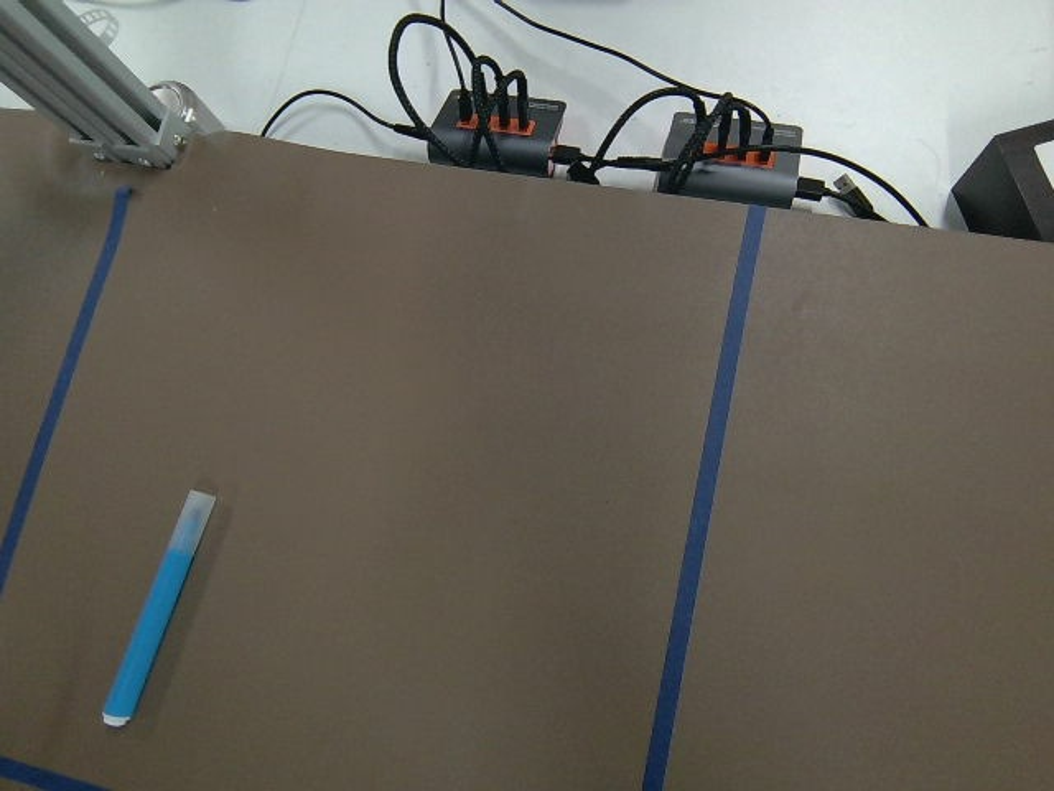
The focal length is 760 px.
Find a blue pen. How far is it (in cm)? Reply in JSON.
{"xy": [149, 635], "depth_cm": 42.5}
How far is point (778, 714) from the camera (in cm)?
38.4
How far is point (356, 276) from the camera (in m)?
0.471
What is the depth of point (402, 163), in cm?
48.6
